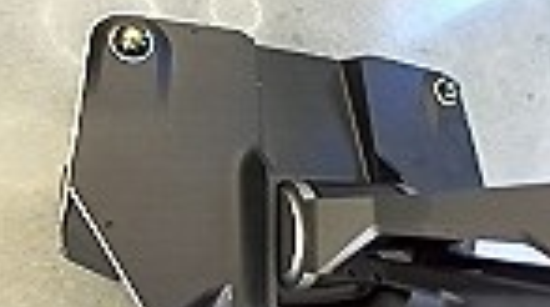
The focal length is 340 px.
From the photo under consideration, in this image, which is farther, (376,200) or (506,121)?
(506,121)

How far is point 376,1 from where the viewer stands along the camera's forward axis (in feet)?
3.303

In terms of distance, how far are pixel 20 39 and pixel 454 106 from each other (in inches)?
33.56

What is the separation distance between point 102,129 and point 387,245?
1.135 ft

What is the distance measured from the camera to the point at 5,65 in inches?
25.88

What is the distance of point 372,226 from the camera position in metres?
0.307

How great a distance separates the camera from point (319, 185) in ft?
1.301

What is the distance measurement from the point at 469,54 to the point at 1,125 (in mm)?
1286

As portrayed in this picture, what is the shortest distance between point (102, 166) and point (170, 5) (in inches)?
20.65

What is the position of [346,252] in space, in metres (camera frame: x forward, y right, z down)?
(0.330, 0.069, 0.096)

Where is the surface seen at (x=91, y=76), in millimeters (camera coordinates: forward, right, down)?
(418, -225, -95)

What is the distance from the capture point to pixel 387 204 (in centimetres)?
29.3

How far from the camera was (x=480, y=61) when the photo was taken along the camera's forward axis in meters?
1.134

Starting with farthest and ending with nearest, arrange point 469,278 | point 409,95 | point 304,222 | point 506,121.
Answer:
point 506,121, point 409,95, point 304,222, point 469,278

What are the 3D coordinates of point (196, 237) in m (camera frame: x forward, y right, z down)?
(0.405, -0.093, 0.100)

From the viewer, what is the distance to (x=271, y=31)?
868mm

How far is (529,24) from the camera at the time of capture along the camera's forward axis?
4.085 ft

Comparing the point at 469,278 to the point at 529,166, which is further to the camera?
the point at 529,166

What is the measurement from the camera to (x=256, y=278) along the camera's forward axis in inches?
15.82

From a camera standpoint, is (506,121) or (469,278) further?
(506,121)

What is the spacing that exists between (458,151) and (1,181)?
33.01 inches

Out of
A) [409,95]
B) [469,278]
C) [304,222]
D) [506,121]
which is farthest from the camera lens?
[506,121]

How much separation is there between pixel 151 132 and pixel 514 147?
1179mm
